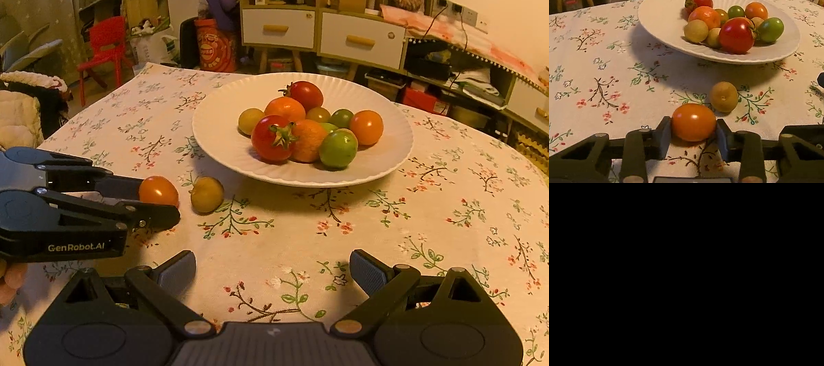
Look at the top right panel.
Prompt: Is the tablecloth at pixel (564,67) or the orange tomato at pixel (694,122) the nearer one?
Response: The orange tomato.

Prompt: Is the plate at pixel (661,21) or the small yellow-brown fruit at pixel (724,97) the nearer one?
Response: The small yellow-brown fruit.

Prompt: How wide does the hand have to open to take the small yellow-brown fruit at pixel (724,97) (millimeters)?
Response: 27 millimeters.

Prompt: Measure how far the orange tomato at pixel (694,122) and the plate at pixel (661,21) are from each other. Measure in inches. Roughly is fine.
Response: 6 inches.

